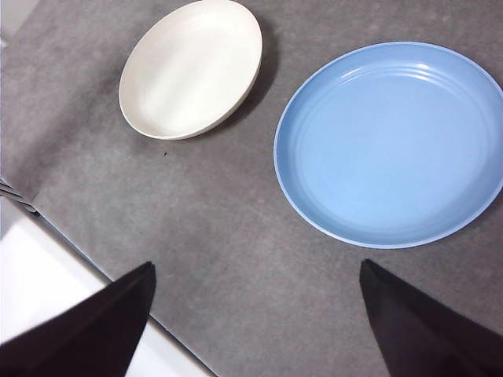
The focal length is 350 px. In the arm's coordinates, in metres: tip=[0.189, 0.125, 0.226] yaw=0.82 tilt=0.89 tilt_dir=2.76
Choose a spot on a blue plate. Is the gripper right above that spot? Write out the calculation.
Blue plate: at (388, 143)
Spot straight below the gripper: (356, 322)
Offset right in the picture ≈ 0.049 m
Offset up in the picture ≈ 0.155 m
Picture right, in the arm's axes = (cos(yaw), sin(yaw)) = (cos(0.82), sin(0.82)) = (0.682, 0.731)
Picture up, in the arm's axes = (-sin(yaw), cos(yaw)) = (-0.731, 0.682)
Move = offset right × picture right + offset up × picture up = 0.049 × (0.682, 0.731) + 0.155 × (-0.731, 0.682) = (-0.080, 0.142) m
Goal = tip + move = (0.189, 0.125) + (-0.080, 0.142) = (0.109, 0.267) m
Distance to move = √((-0.080)² + 0.142²) = 0.163 m
Lined up (within 0.02 m)? 0.163 ≥ 0.02, so no
